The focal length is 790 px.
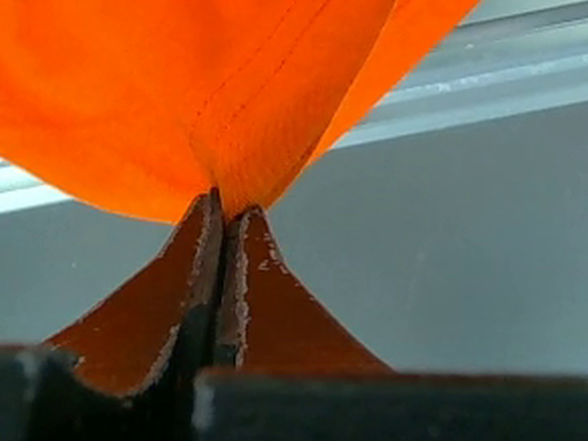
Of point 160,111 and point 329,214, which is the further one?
point 329,214

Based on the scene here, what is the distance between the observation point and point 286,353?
3.18 inches

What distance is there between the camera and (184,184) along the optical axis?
267 millimetres

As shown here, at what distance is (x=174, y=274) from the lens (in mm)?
104

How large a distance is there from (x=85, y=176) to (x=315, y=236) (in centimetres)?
12.9

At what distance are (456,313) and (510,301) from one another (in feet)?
0.10

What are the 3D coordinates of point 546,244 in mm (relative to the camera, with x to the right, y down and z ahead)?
(123, 11, 393)

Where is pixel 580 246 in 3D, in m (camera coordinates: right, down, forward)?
(0.141, 0.012, 0.398)

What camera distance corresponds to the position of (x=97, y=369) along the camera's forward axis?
0.237ft

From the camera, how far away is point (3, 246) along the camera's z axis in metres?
0.34

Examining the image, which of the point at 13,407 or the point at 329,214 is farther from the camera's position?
the point at 329,214

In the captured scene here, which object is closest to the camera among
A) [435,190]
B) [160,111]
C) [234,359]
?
[234,359]

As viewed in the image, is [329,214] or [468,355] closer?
[329,214]

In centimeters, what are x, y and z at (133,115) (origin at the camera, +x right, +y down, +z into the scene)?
(-5.3, -3.5, 25.9)

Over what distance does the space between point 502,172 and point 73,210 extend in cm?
18.8

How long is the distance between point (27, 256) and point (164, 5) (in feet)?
0.54

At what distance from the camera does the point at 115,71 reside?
0.25 metres

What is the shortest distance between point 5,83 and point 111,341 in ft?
0.61

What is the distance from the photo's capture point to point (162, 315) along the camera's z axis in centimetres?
9.1

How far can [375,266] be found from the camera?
388mm

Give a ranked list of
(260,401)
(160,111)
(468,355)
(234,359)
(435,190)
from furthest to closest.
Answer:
(468,355) > (435,190) > (160,111) > (234,359) > (260,401)

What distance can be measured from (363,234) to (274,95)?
0.749 feet

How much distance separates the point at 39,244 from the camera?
1.141ft
